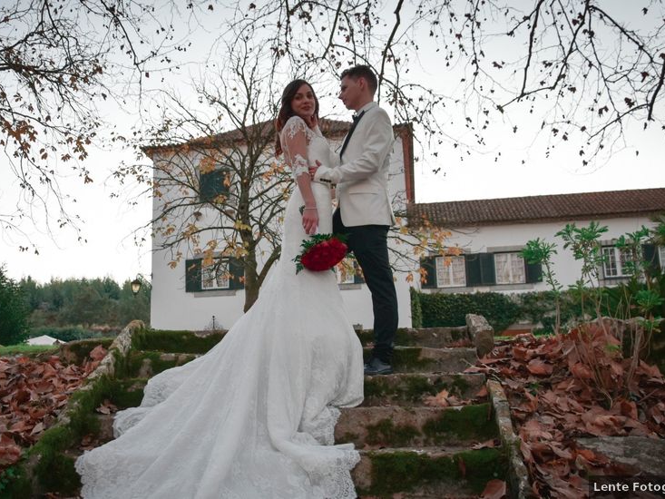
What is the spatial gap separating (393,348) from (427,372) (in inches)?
12.9

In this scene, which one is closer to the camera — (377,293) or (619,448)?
(619,448)

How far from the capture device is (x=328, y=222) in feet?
13.6

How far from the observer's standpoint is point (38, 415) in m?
3.77

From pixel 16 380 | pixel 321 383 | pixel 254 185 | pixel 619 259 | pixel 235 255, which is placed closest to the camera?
pixel 321 383

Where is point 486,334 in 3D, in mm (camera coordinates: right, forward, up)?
(1291, 4678, -712)

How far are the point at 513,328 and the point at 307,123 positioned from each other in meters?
20.7

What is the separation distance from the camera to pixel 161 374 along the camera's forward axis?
4.02m

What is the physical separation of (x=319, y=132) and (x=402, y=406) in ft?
7.15

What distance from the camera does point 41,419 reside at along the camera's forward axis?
12.3ft

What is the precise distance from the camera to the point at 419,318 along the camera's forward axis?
22.0 meters

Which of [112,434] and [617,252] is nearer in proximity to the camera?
[112,434]

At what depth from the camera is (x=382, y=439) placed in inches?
138

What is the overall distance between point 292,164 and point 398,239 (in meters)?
8.44

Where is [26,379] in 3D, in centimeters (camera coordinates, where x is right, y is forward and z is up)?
(-270, 465, -115)

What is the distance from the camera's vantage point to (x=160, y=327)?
69.1ft

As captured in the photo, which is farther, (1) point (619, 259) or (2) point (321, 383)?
(1) point (619, 259)

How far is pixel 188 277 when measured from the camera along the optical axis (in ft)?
68.0

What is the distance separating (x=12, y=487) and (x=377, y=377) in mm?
2385

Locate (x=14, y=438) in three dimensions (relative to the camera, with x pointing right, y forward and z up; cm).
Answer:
(-209, 346, -125)

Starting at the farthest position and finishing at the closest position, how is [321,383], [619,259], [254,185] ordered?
[619,259]
[254,185]
[321,383]

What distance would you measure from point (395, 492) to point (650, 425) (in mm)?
1807

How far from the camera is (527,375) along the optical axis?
4.30m
